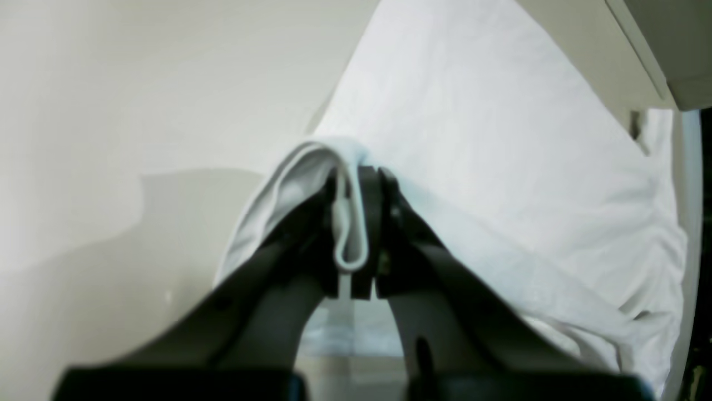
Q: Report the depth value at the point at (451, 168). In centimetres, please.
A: 21 centimetres.
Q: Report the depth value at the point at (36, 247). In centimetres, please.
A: 14 centimetres.
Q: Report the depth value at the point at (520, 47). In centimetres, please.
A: 26 centimetres.
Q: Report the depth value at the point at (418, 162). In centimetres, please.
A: 20 centimetres.
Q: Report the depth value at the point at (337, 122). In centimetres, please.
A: 20 centimetres.
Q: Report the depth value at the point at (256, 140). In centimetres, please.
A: 19 centimetres.
